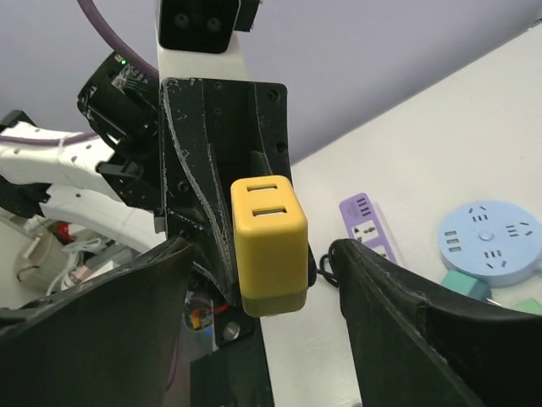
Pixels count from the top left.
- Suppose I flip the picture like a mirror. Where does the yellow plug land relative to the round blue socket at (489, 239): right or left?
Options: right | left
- right
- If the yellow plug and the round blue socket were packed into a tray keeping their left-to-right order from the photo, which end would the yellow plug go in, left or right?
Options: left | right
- left
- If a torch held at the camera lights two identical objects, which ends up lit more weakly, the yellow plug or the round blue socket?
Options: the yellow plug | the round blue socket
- the round blue socket
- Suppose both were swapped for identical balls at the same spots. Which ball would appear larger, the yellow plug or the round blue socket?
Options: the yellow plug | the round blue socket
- the yellow plug
